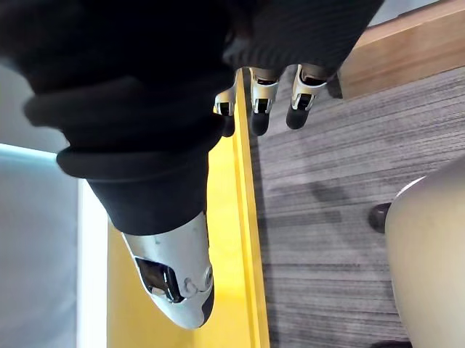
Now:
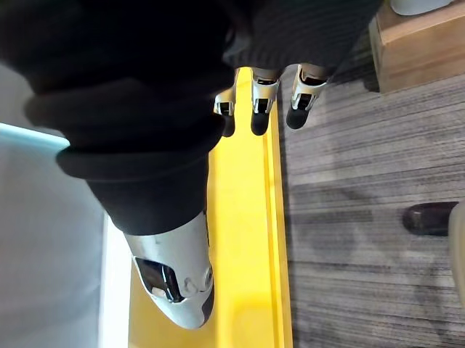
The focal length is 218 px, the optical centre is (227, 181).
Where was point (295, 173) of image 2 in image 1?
[269, 178]
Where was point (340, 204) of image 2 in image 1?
[311, 206]
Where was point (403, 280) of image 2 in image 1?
[372, 277]
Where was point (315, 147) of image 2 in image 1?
[287, 152]
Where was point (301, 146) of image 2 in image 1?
[273, 152]
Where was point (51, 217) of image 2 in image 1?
[20, 233]
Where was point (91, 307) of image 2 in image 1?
[67, 325]
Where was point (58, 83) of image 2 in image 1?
on the gripper
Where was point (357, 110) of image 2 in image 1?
[324, 116]
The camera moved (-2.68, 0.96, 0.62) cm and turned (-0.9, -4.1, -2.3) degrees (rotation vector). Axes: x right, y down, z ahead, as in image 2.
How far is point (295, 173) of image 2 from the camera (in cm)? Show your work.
Same point in image 1: (269, 178)
Lens distortion: small
Without the rotation = (269, 178) rotated by (0.9, 4.1, 2.3) degrees = (286, 177)
Shift in x = 286 - 295 = -9 px, too small to triangulate
Estimated depth ~ 64.2 cm
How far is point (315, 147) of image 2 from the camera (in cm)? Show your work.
Same point in image 1: (287, 152)
Lens distortion: small
Without the rotation = (287, 152) rotated by (0.9, 4.1, 2.3) degrees = (306, 151)
Shift in x = 306 - 315 = -9 px, too small to triangulate
Estimated depth ~ 62.2 cm
